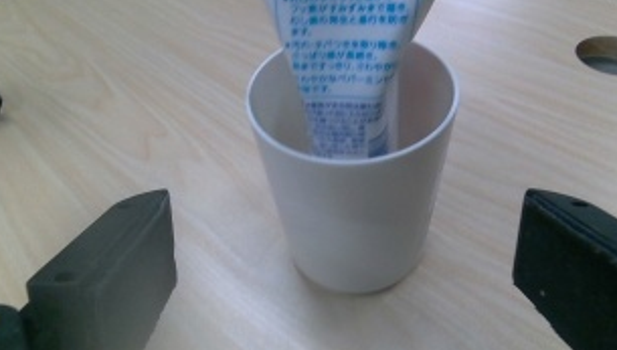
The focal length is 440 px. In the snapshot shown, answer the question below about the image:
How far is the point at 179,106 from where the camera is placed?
1.065 feet

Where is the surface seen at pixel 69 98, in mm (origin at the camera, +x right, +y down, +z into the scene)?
(-190, -61, 349)

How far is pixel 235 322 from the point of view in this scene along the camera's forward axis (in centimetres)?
20.5

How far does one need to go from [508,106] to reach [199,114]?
0.691 ft

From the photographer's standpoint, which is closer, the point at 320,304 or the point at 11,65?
the point at 320,304

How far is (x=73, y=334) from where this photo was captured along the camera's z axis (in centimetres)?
6.4

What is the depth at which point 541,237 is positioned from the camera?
87mm

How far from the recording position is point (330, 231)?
16.8 centimetres

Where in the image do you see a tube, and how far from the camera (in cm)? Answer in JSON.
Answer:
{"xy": [346, 35], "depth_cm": 13.2}

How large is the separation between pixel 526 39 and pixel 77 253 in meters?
0.353

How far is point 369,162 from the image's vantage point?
134 mm

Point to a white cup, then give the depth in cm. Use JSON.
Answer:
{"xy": [353, 187], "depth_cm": 14.3}

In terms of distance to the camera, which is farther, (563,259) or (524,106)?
(524,106)

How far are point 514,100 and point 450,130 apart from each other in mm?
172

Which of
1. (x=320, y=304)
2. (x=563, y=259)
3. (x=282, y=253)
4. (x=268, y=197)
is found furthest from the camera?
(x=268, y=197)

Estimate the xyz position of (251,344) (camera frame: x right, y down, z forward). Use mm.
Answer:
(-26, 77, 197)

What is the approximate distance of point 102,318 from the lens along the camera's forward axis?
65mm

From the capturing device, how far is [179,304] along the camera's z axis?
0.214 metres

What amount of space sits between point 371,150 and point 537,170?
0.475 feet
